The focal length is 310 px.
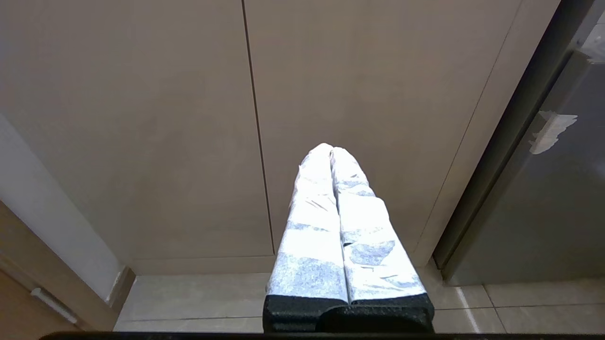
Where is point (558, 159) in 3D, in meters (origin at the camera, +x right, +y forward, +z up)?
(0.546, 0.652, 0.020)

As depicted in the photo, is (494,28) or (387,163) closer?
(494,28)

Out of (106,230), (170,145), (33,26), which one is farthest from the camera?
(106,230)

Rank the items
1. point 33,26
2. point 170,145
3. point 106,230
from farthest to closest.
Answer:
point 106,230, point 170,145, point 33,26

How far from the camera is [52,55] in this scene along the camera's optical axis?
0.541 m

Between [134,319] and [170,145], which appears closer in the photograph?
[170,145]

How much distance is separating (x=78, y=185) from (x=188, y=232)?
30.7 centimetres

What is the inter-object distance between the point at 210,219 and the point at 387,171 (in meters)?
0.511

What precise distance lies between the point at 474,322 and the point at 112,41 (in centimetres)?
119.9

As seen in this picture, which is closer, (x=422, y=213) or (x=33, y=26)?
(x=33, y=26)

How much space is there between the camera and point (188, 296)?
41.47 inches

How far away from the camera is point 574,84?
1.777 ft

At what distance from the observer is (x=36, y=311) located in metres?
0.725

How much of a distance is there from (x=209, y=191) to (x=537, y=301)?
1.095 meters

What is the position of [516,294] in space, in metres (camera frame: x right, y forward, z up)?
(0.715, 1.016, -0.419)

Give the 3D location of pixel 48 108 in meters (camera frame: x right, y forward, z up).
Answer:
(-0.496, 0.611, 0.118)

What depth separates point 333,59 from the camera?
576mm

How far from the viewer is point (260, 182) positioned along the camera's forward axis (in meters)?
0.792

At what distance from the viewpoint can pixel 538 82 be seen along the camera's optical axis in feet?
2.016

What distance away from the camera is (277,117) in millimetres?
660

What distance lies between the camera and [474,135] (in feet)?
2.340

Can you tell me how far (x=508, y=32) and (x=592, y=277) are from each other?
99.0cm

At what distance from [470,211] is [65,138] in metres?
1.008
